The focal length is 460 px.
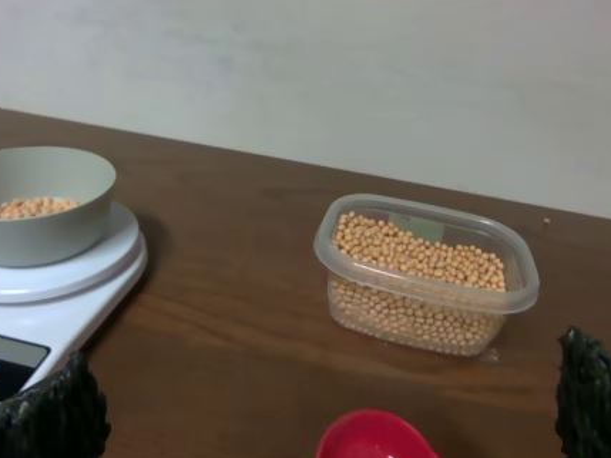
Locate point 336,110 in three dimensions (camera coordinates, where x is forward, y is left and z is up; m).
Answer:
(0.587, -0.040, 0.151)

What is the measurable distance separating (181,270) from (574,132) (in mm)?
480

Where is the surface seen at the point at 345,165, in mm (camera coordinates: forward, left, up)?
(620, -54, 85)

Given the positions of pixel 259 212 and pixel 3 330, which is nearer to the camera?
pixel 3 330

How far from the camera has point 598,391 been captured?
0.077 m

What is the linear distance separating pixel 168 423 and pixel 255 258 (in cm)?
18.0

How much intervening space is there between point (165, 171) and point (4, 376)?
1.093 ft

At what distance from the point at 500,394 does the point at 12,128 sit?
0.658m

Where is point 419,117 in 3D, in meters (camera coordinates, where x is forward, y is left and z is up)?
(0.571, -0.142, 0.139)

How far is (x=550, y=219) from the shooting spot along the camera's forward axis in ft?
1.857

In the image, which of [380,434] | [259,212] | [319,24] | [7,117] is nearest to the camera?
[380,434]

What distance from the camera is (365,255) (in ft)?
1.157

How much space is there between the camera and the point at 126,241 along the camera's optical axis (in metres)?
0.364

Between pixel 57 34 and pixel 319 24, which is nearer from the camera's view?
pixel 319 24

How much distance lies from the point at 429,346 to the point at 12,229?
291 mm

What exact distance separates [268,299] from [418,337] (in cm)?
12.2

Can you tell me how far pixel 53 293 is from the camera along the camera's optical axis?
31.3cm

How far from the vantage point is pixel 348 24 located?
538mm

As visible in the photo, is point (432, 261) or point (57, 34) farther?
point (57, 34)

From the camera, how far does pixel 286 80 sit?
1.908 ft

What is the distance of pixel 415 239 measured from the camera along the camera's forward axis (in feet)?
1.264

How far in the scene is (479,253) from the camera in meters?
0.377

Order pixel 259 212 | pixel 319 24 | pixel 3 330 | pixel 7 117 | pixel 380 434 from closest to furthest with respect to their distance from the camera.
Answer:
pixel 380 434
pixel 3 330
pixel 259 212
pixel 319 24
pixel 7 117
